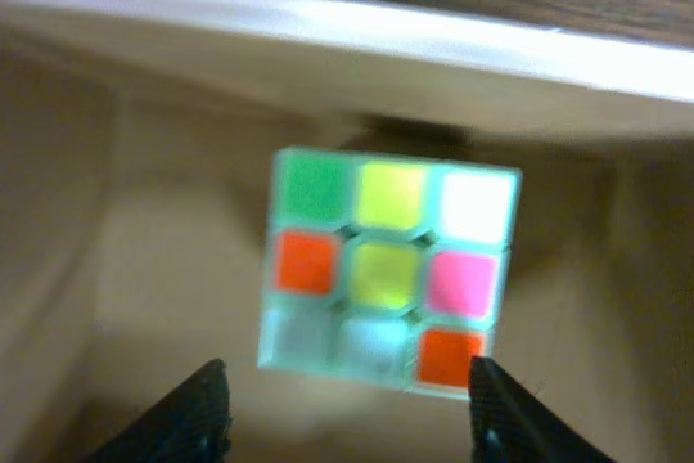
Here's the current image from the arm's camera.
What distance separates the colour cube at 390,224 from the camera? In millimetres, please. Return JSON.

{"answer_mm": 98}

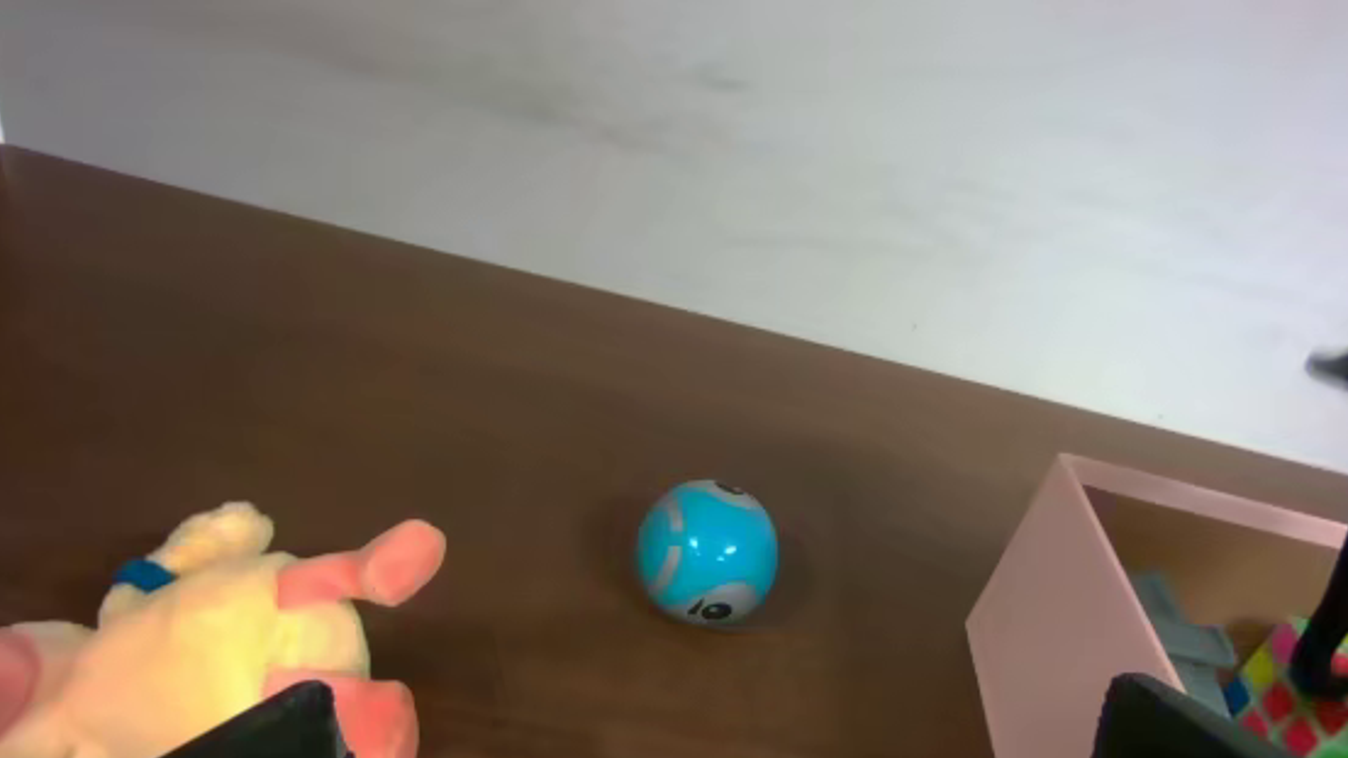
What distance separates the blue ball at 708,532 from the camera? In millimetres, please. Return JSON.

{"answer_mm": 312}

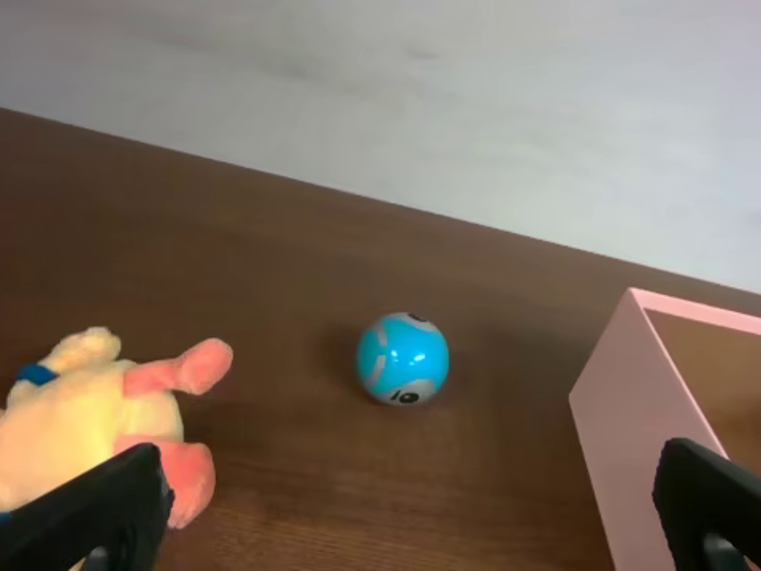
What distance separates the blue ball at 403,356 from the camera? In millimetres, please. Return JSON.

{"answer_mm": 311}

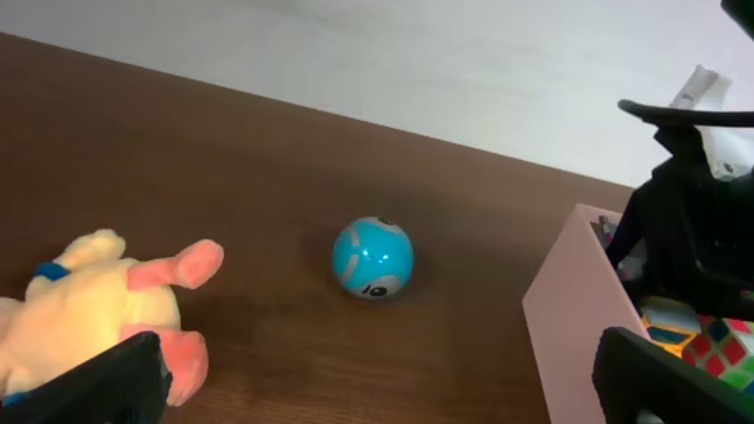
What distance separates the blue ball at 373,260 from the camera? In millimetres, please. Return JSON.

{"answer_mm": 310}

